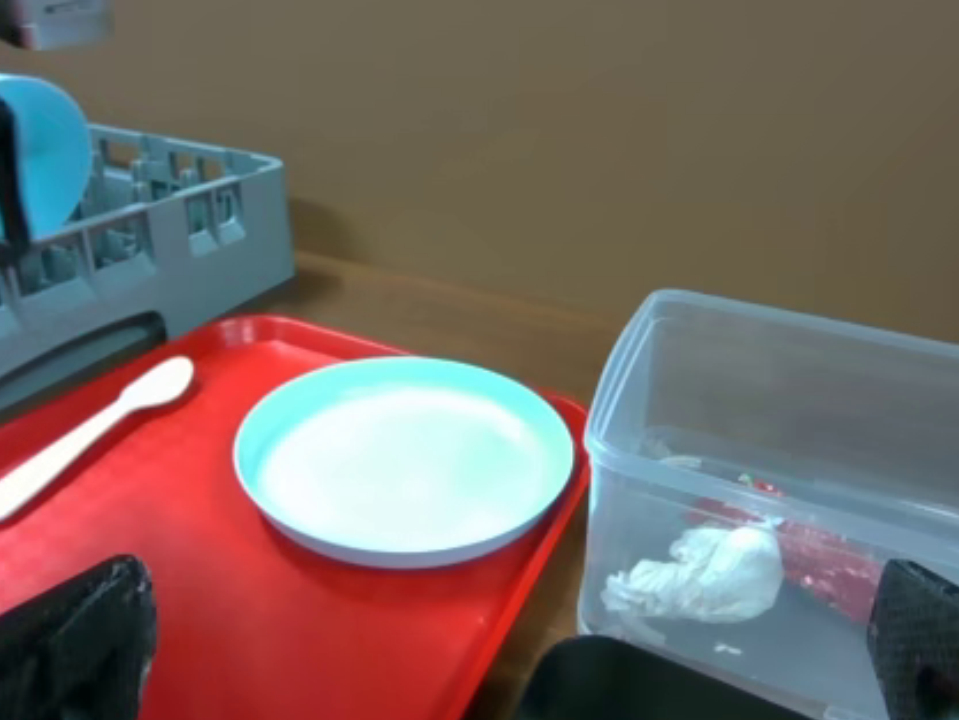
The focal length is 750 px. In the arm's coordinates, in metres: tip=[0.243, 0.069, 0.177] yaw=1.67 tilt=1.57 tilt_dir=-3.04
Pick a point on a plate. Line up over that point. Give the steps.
Plate: pixel (405, 452)
Where the gripper would land: below the image
Offset right in the image ≈ -0.048 m
Offset up in the image ≈ 0.286 m
Image right, in the arm's axes = (cos(yaw), sin(yaw)) = (cos(1.67), sin(1.67)) = (-0.099, 0.995)
Image up, in the arm's axes = (-sin(yaw), cos(yaw)) = (-0.995, -0.099)
Move = offset right · image right + offset up · image up = -0.048 · (-0.099, 0.995) + 0.286 · (-0.995, -0.099) = (-0.280, -0.076) m
New position = tip + move = (0.243, 0.069) + (-0.280, -0.076) = (-0.037, -0.007) m
Length of the move = √((-0.280)² + (-0.076)²) = 0.290 m
Lined up before moving (within 0.02 m)? 0.290 ≥ 0.02, so no
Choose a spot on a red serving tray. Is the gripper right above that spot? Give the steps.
Red serving tray: pixel (313, 645)
Where the gripper would land: below the image
Offset right in the image ≈ -0.067 m
Offset up in the image ≈ 0.149 m
Image right, in the arm's axes = (cos(yaw), sin(yaw)) = (cos(1.67), sin(1.67)) = (-0.099, 0.995)
Image up, in the arm's axes = (-sin(yaw), cos(yaw)) = (-0.995, -0.099)
Move = offset right · image right + offset up · image up = -0.067 · (-0.099, 0.995) + 0.149 · (-0.995, -0.099) = (-0.142, -0.081) m
New position = tip + move = (0.243, 0.069) + (-0.142, -0.081) = (0.101, -0.012) m
Length of the move = √((-0.142)² + (-0.081)²) = 0.163 m
Lined up (within 0.02 m)? 0.163 ≥ 0.02, so no
